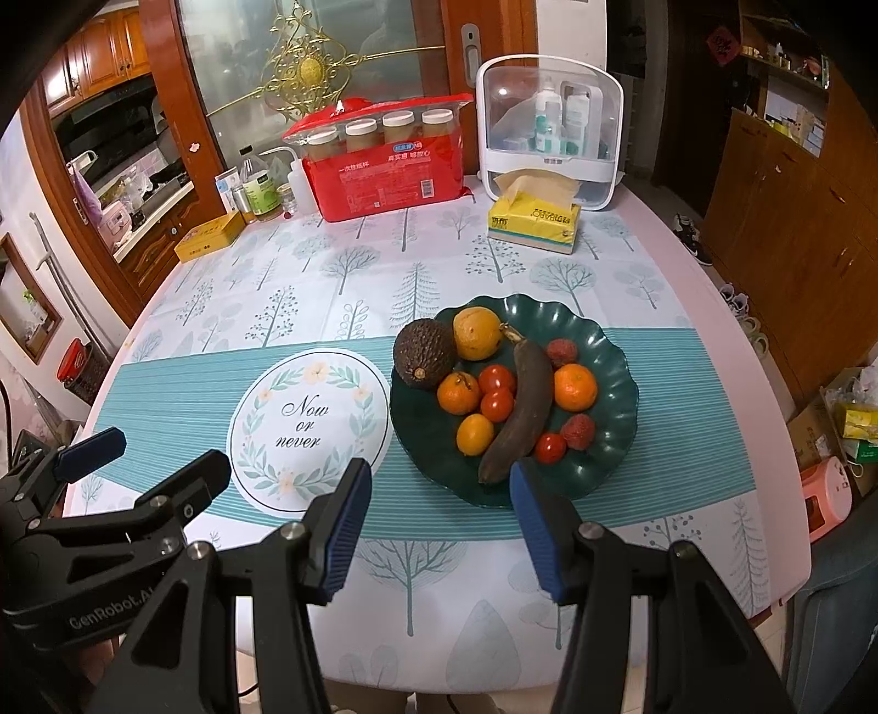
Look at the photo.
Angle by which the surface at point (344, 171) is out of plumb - 6 degrees
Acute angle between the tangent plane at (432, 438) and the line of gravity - 67 degrees
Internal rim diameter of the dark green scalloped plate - 21.9 cm
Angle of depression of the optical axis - 51 degrees
